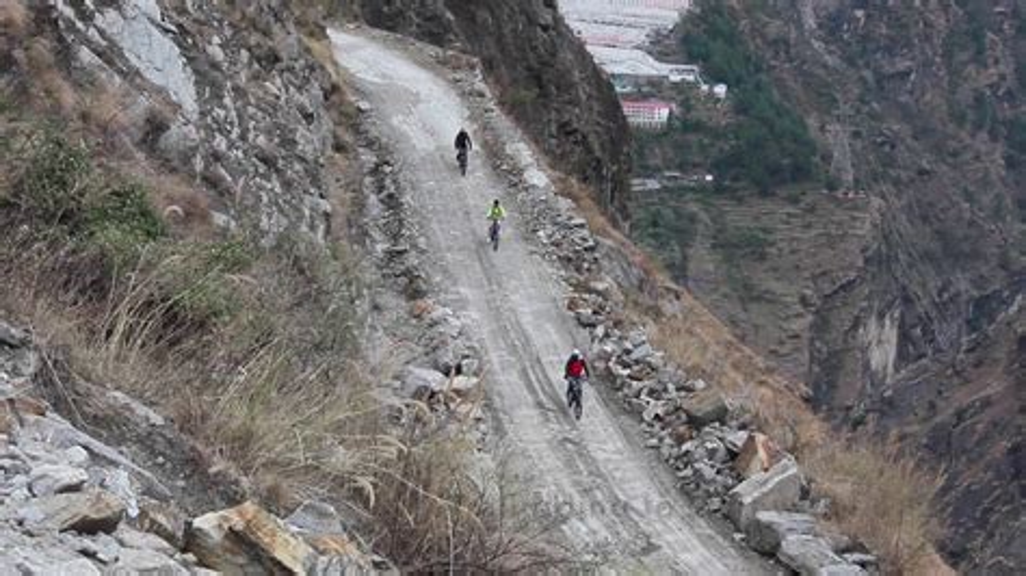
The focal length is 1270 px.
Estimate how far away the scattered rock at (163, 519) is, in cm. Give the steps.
Opposite edges: (139, 507), (184, 531)
Actual size ~ 16.1 cm
Size in pixels = sqrt((184 - 139)**2 + (531 - 507)**2) = 51 px
Depth = focal length * actual size / size in pixels = 1270 * 16.1 / 51 = 400.9 cm
